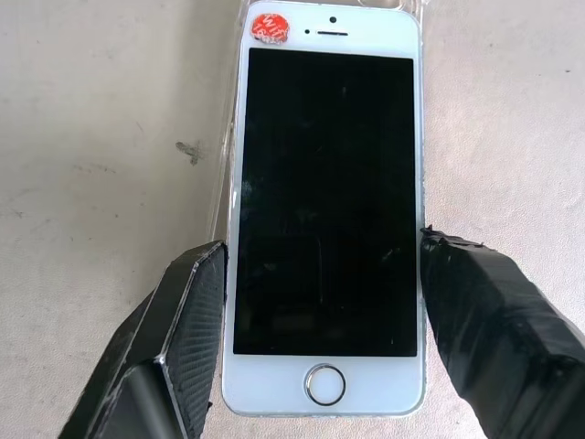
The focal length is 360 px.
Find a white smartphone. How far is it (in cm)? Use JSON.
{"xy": [324, 201], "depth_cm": 9.9}
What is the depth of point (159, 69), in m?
0.119
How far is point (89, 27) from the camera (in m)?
0.119
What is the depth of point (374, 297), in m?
0.094
